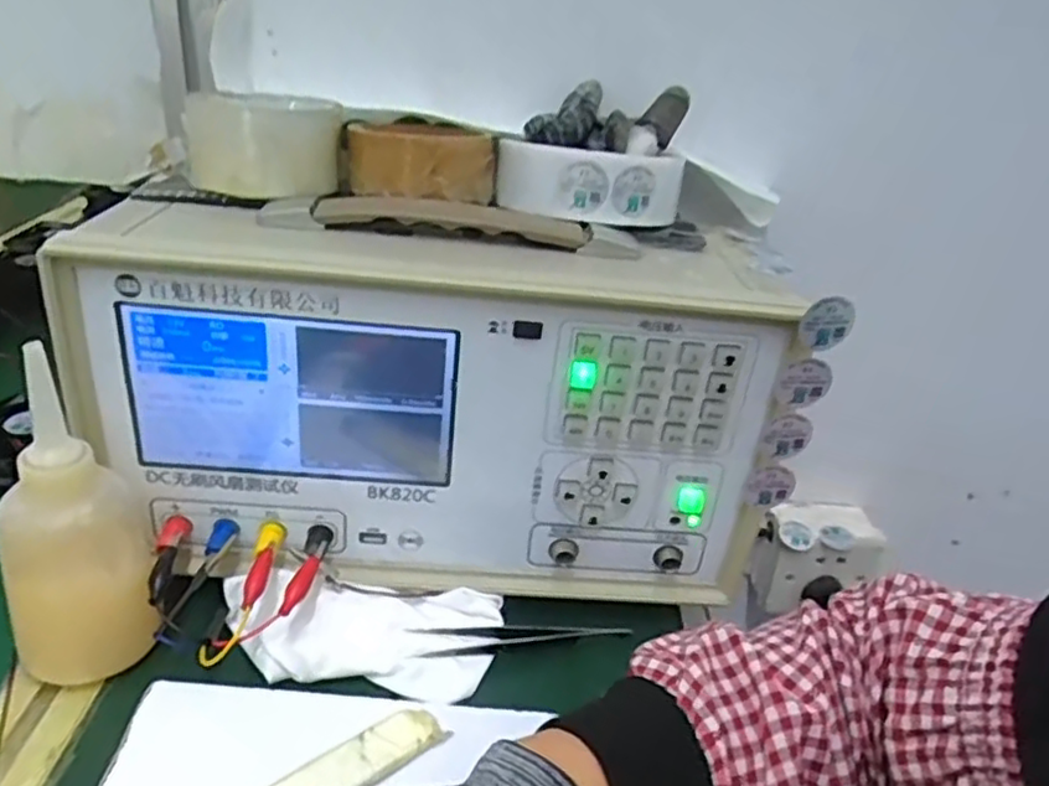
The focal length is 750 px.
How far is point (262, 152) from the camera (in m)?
0.403
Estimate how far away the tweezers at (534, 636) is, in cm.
40.9
